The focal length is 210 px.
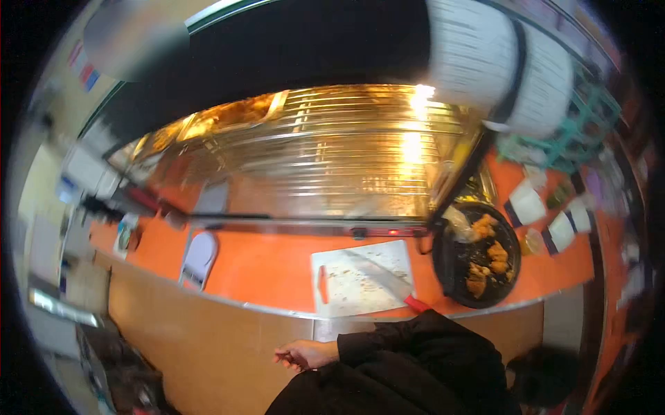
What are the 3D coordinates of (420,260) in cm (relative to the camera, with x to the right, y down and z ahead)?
(25.3, 13.6, 59.6)

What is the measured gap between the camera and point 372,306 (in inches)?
22.66

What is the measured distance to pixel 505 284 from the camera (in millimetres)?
488

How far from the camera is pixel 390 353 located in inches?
13.50

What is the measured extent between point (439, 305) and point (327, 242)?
41.8 cm

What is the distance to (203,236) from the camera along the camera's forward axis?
71.9 centimetres

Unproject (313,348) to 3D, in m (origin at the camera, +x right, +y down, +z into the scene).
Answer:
(-0.045, 0.263, 0.360)

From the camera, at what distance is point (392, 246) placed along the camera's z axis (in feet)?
2.109

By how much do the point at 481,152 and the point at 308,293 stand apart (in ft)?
3.076

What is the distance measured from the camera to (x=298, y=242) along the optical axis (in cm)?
72.5

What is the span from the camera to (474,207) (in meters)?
0.644

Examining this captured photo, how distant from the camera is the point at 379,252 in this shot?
0.645m

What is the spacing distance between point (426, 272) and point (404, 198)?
0.228 metres

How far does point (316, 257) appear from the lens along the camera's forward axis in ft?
2.170

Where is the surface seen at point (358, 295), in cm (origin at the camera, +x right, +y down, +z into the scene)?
(6.5, 23.5, 59.2)

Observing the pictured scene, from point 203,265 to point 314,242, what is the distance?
0.443 m

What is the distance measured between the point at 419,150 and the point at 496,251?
1.351 feet

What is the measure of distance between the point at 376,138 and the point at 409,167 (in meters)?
0.145
